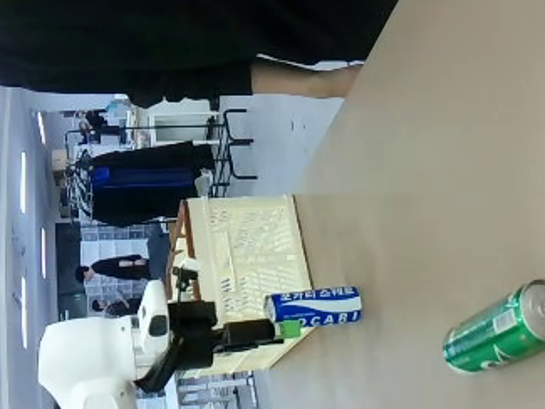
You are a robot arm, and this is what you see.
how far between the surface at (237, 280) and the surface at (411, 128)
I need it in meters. 0.45 meters.
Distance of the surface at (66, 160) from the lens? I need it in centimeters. 584 centimeters.
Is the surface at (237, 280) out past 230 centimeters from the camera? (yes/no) No.
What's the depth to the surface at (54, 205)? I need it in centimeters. 592 centimeters.
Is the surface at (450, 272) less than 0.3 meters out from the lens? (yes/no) No.
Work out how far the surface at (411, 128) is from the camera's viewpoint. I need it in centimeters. 69 centimeters.
